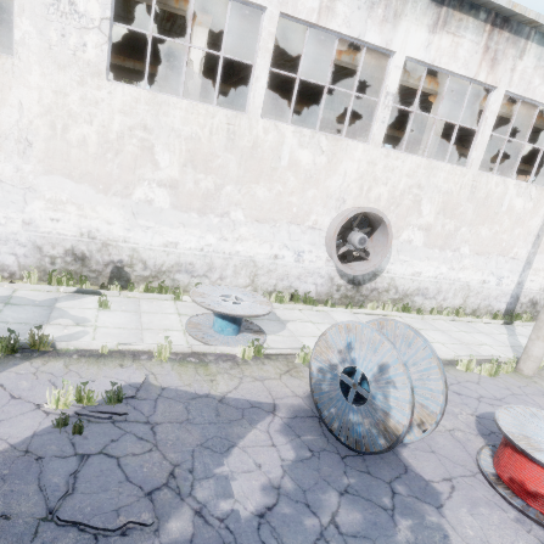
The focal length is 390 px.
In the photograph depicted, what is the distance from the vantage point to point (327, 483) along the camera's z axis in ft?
18.1

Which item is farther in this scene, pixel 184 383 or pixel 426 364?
pixel 184 383

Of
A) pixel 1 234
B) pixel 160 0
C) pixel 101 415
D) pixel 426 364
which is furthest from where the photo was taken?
pixel 160 0

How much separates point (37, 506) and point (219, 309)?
510 cm

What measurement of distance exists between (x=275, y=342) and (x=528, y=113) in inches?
637

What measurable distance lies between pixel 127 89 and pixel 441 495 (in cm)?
1075

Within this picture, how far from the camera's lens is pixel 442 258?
14920mm

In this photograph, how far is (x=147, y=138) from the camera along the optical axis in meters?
10.2

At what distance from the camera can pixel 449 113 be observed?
91.7 ft

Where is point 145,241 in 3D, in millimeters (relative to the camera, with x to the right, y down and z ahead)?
(-3658, -859, 10989)

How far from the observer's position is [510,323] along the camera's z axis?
16.2 meters

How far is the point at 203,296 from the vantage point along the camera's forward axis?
9.34 metres

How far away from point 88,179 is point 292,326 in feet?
22.3

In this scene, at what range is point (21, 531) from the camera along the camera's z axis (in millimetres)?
3812

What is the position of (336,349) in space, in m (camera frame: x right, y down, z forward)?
(1.06, 1.32, 6.59)

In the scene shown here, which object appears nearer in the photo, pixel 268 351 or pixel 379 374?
pixel 379 374

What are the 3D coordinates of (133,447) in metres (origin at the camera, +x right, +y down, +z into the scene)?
(-1.98, 2.49, 5.32)

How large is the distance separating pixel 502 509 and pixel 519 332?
11.4m

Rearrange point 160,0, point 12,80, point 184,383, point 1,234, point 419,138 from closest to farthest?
point 184,383
point 12,80
point 1,234
point 160,0
point 419,138

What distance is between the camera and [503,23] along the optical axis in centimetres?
1284

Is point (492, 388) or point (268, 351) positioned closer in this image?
point (268, 351)

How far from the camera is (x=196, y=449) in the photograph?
5563 millimetres

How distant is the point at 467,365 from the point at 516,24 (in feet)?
35.5
